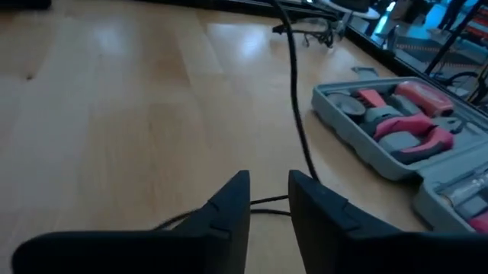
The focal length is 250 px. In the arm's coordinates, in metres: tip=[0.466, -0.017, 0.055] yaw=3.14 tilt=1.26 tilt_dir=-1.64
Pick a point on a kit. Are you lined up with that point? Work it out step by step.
Kit: pixel (412, 129)
Where the gripper would land if lowered vertically: (245, 242)
Error right in the image ~ 0.170 m
Error up in the image ~ 0.126 m
Image right, in the arm's axes = (cos(yaw), sin(yaw)) = (cos(3.14), sin(3.14)) = (-1.000, 0.002)
Image up, in the arm's axes = (-sin(yaw), cos(yaw)) = (-0.002, -1.000)
Move = error right * image right + error up * image up = 0.170 * (-1.000, 0.002) + 0.126 * (-0.002, -1.000) = (-0.170, -0.126) m
Goal = tip + move = (0.466, -0.017) + (-0.170, -0.126) = (0.296, -0.143) m
Distance to move = sqrt((-0.170)**2 + (-0.126)**2) = 0.212 m
Lined up (within 0.02 m)? 0.212 >= 0.02, so no
